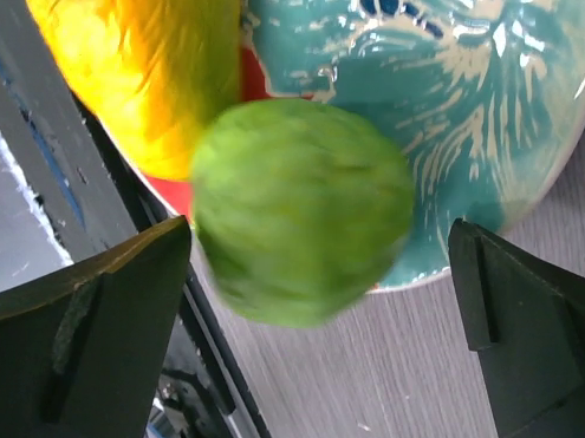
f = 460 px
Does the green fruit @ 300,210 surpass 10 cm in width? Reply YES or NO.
NO
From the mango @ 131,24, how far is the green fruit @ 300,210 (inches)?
Straight-line distance, the mango @ 131,24 to the green fruit @ 300,210: 2.9 in.
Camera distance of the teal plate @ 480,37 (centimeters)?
The teal plate @ 480,37 is at a depth of 13.0 cm.
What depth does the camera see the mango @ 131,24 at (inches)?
Relative to the camera, the mango @ 131,24 sits at a depth of 5.2 in.
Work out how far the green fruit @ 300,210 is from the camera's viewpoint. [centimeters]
Measured from the camera, the green fruit @ 300,210 is 12.9 cm away.
